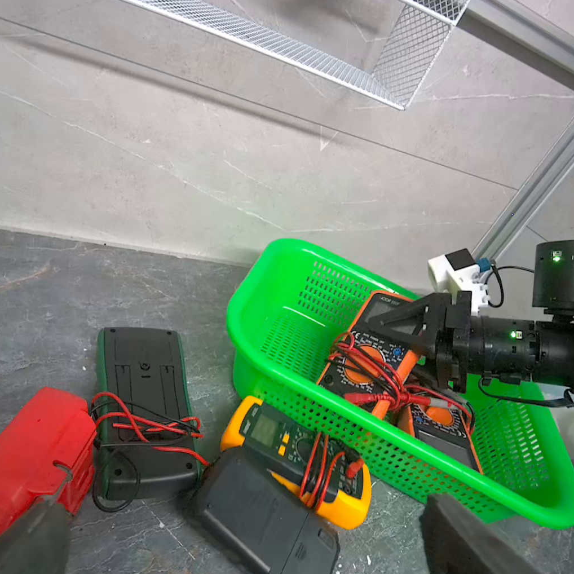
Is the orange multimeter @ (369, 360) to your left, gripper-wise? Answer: No.
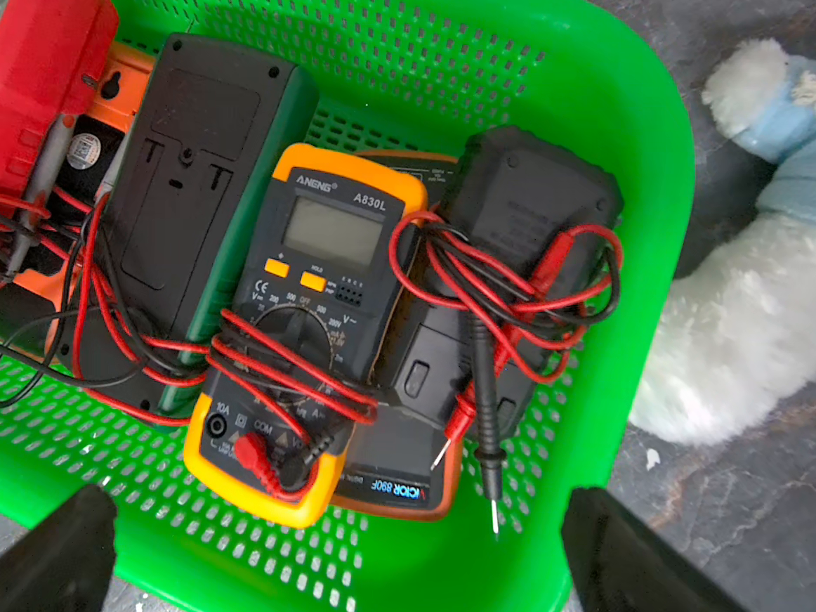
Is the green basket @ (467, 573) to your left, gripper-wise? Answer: No.
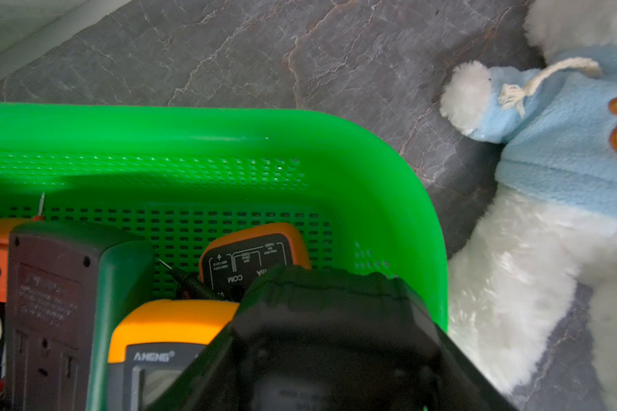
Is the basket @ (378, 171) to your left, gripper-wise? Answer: No.
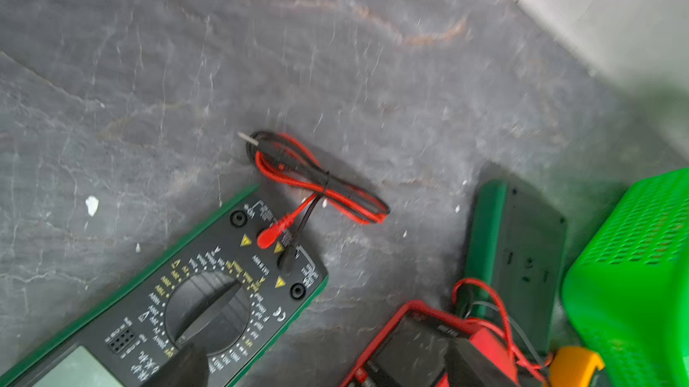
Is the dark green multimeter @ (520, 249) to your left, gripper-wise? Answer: No.
